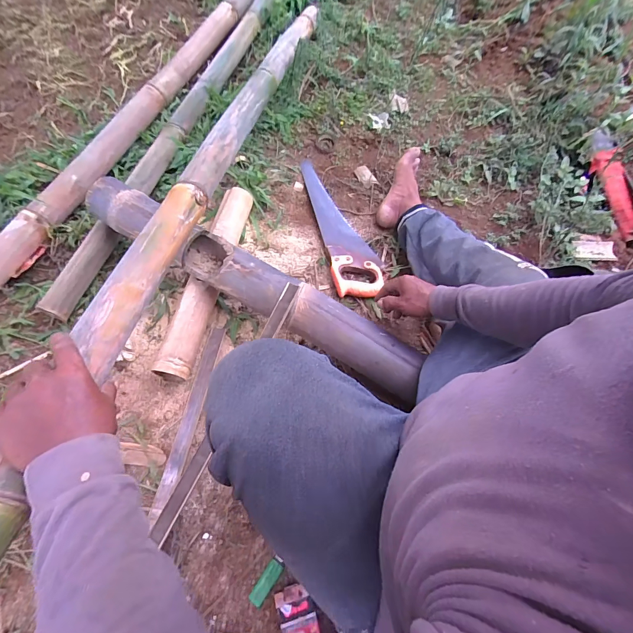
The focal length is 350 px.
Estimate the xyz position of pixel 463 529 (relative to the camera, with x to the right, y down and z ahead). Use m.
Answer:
(0.069, 0.100, 0.164)

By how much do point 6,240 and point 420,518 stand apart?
97.9 cm

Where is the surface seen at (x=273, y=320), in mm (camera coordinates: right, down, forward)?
(-80, 7, 651)

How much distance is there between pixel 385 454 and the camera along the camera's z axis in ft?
1.16

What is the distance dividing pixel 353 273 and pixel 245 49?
0.92m

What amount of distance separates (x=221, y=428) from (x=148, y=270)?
0.28 meters

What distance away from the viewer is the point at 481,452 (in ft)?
0.64

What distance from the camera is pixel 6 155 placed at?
0.97 metres

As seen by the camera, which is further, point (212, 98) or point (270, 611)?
point (212, 98)

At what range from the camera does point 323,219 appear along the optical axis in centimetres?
90.1

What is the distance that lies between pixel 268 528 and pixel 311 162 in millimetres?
948

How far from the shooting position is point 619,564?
11.5 centimetres

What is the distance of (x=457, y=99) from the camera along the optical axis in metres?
1.15

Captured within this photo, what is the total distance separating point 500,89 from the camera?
3.768ft

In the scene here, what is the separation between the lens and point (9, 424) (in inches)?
12.20

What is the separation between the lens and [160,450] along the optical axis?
67.5 centimetres

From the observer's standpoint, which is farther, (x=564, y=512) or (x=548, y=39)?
(x=548, y=39)

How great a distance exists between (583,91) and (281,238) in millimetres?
932

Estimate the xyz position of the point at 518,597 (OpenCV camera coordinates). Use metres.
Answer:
(0.071, 0.099, 0.124)

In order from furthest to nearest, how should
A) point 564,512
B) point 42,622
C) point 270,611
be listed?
point 270,611 → point 42,622 → point 564,512

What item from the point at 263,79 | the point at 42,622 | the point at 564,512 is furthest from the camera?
the point at 263,79

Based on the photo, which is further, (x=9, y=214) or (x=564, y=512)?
(x=9, y=214)

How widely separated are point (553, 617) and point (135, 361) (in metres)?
0.79
